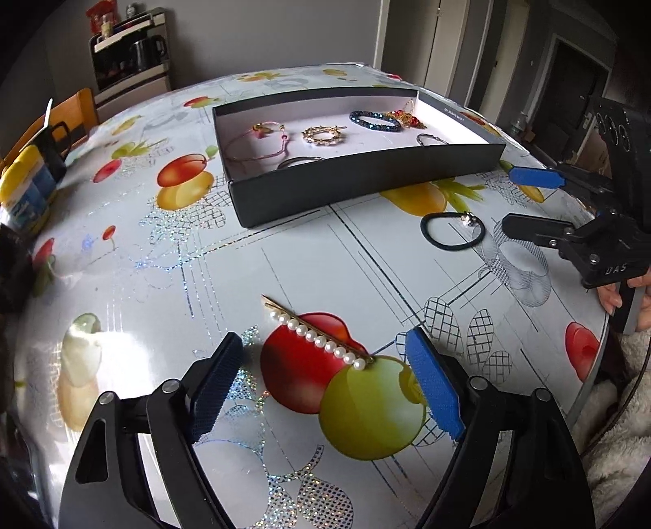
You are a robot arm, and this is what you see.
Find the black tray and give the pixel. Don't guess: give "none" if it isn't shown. (366, 179)
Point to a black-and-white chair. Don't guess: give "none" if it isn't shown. none
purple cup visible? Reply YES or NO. NO
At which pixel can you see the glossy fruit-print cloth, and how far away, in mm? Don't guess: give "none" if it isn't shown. (162, 265), 146 mm
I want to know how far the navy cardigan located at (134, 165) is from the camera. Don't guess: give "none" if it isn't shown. none
